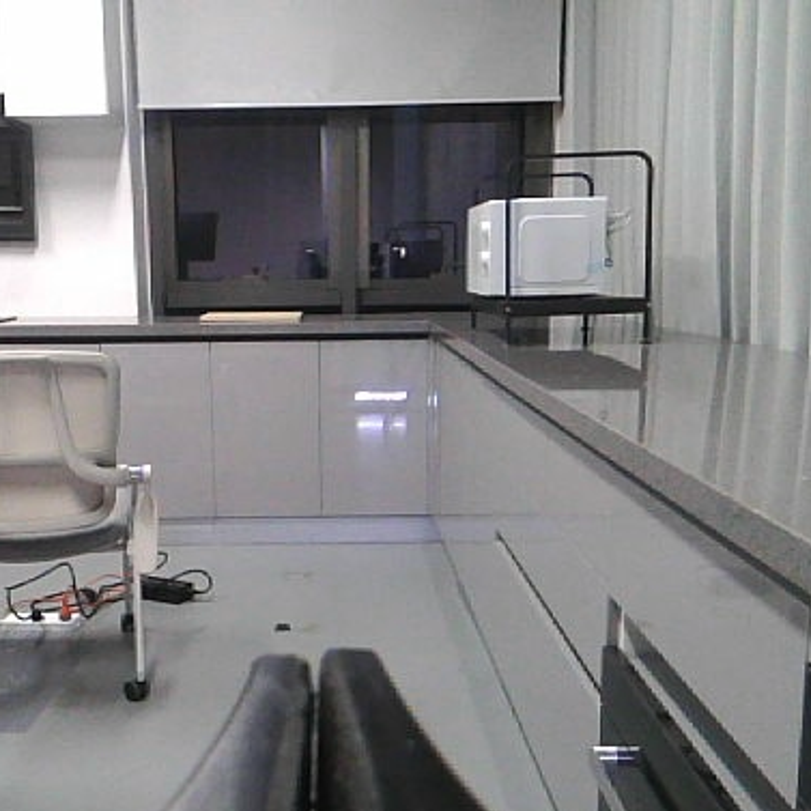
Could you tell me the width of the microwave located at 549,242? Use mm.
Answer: about 239 millimeters
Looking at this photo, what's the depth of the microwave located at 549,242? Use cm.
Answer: about 268.9 centimeters
